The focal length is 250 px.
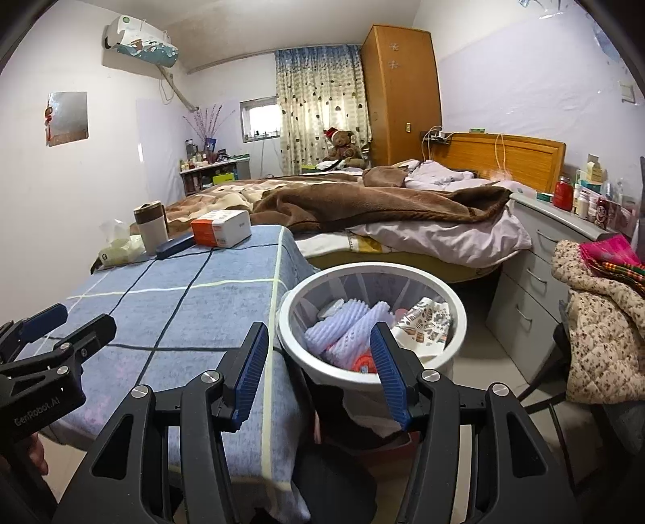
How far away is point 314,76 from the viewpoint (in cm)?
220.3

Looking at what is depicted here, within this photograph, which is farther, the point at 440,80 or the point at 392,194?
the point at 440,80

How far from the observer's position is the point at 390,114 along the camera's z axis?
1.781 metres

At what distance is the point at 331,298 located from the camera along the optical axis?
404 mm

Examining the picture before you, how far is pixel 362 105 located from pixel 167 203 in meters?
2.330

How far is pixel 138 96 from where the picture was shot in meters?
1.390

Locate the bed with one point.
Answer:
(403, 226)

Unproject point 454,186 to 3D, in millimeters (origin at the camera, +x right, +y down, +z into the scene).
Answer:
(716, -416, 1088)

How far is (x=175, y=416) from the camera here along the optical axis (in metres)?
0.062

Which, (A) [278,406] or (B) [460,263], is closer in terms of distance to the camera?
(A) [278,406]

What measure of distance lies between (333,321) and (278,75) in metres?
2.948

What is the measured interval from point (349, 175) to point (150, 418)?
1.850 metres

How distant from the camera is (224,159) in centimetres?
238.1

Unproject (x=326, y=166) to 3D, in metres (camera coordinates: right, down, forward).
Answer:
(0.113, -1.043, 2.423)

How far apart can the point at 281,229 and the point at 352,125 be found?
2418 millimetres

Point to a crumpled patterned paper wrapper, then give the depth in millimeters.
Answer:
(427, 327), 290 millimeters

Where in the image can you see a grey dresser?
(536,258)

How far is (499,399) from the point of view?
2.26 inches

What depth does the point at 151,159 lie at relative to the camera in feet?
5.906

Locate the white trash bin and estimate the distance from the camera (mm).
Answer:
[452, 298], 296 mm

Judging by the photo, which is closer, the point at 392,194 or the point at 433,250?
the point at 433,250
